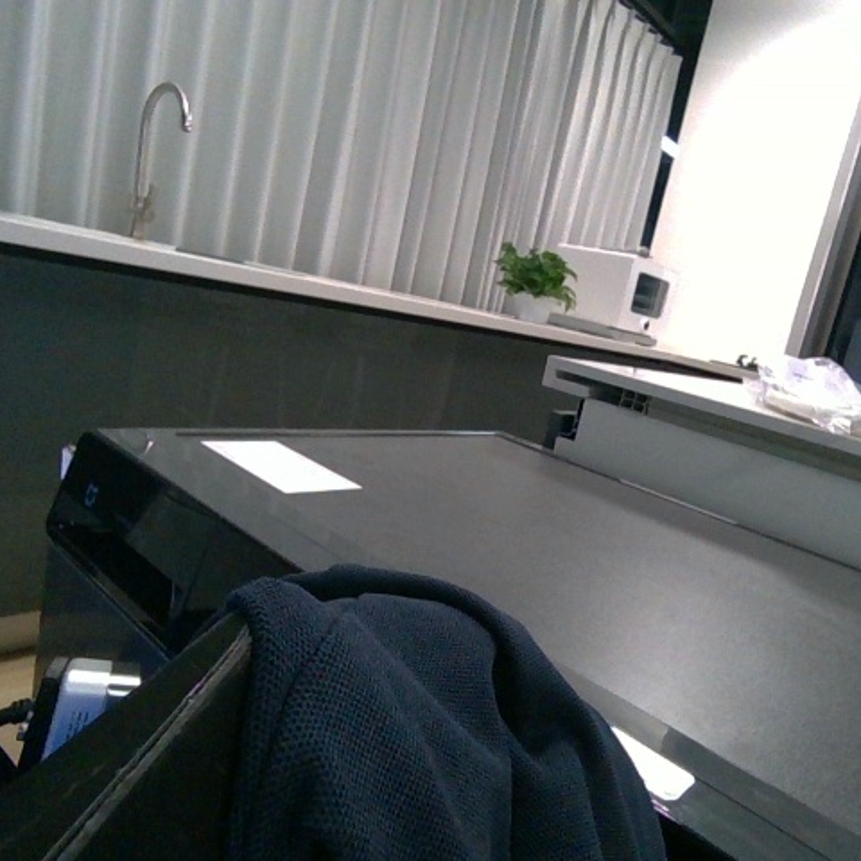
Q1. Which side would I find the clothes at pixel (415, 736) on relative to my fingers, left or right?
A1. left

